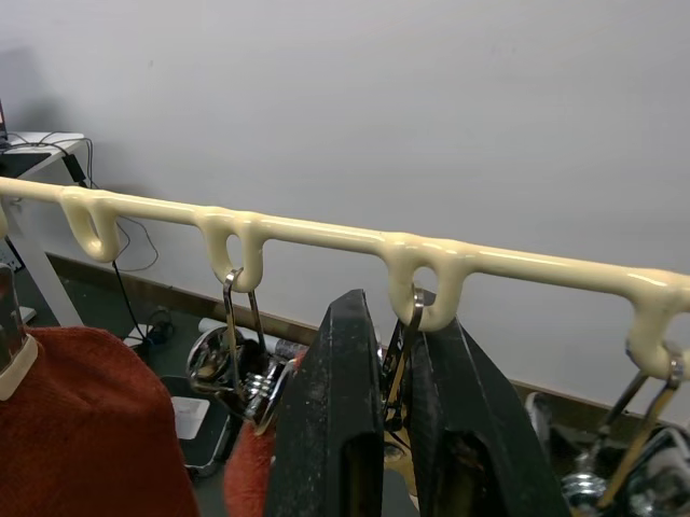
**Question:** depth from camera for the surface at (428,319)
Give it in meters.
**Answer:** 0.079

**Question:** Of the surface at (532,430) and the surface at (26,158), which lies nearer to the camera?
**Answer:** surface at (532,430)

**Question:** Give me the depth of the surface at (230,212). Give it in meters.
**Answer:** 0.091

